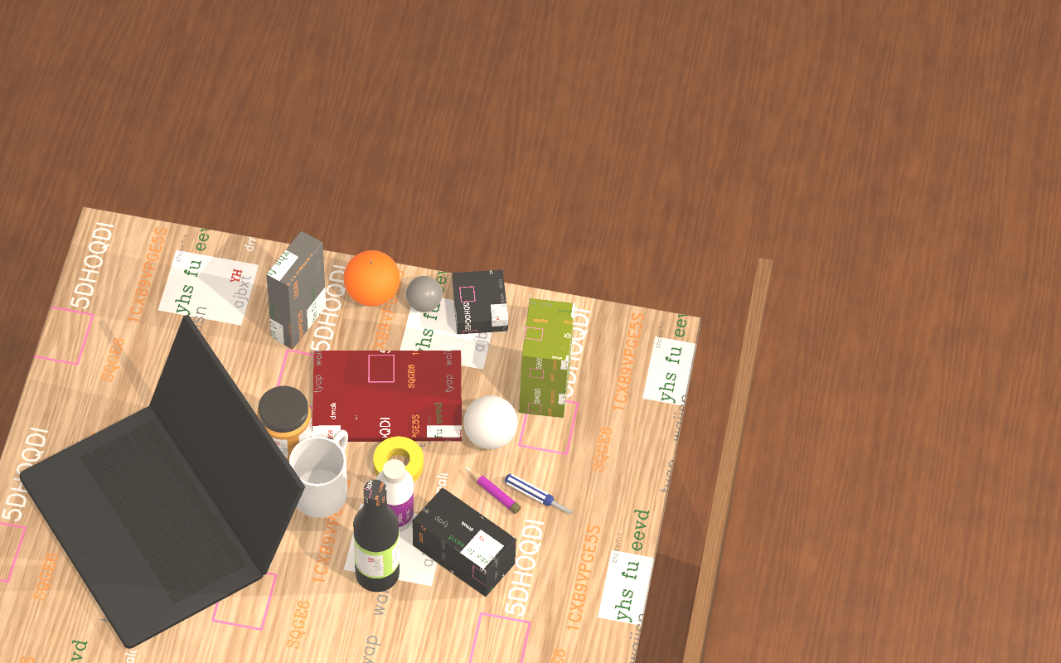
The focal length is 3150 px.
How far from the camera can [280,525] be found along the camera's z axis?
4.177 metres

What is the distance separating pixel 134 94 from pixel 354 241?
506 mm

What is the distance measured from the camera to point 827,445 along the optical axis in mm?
5290

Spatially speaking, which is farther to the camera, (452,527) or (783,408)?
(783,408)

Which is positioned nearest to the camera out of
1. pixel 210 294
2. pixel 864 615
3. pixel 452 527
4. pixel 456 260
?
pixel 452 527

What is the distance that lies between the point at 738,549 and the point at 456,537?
3.495 feet

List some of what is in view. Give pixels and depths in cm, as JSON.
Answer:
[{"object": "bottle", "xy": [399, 491], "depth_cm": 421.6}, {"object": "box", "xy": [546, 357], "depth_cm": 427.3}]

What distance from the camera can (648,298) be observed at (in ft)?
17.825

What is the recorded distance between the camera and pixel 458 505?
166.93 inches

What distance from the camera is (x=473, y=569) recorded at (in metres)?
4.211

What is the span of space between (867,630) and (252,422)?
1.358m

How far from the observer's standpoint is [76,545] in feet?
13.981

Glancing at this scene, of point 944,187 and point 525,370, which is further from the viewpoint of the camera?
point 944,187

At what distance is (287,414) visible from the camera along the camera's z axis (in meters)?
4.261

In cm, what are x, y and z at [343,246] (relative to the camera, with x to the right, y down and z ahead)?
(-32.4, -14.7, 547.2)

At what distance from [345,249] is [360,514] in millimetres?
1400

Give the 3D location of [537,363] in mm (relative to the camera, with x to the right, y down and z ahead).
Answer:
(10, 43, 4286)

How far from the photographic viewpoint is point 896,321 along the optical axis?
5423 mm
